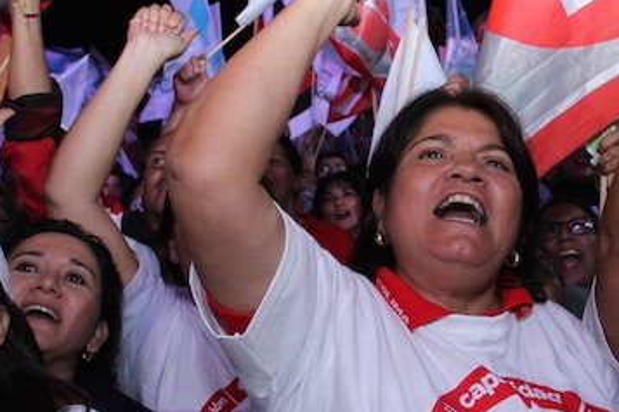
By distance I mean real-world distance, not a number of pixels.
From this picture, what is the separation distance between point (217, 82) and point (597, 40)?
1264 mm

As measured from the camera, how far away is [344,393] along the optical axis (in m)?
1.86

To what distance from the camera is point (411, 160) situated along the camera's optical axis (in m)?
2.20

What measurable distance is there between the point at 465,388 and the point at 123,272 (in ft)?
4.30

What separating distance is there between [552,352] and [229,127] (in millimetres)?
788

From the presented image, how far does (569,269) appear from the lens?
439 cm

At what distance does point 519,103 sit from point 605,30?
286 mm

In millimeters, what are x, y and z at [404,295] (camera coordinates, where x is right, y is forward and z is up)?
(182, 2075, -170)

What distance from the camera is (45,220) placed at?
2.81 meters

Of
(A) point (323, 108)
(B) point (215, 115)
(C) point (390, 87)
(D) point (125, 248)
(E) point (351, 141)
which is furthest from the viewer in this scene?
(E) point (351, 141)

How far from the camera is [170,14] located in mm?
2997

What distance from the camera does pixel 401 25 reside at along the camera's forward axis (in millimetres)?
4170

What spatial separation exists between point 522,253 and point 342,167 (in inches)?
145

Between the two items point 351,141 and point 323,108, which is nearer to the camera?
point 323,108

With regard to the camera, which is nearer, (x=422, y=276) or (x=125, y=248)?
(x=422, y=276)

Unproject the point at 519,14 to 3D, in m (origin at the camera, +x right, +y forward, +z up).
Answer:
(0.53, 2.72, 0.48)

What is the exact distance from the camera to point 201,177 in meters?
1.70

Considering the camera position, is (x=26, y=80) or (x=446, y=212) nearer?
(x=446, y=212)

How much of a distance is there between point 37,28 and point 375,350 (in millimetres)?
1884

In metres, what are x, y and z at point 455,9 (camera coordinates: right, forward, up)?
(0.88, 6.51, 1.19)

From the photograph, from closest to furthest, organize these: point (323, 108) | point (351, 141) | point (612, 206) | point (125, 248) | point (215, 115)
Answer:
point (215, 115), point (612, 206), point (125, 248), point (323, 108), point (351, 141)

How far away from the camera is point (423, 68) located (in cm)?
258

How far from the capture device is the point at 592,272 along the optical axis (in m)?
4.35
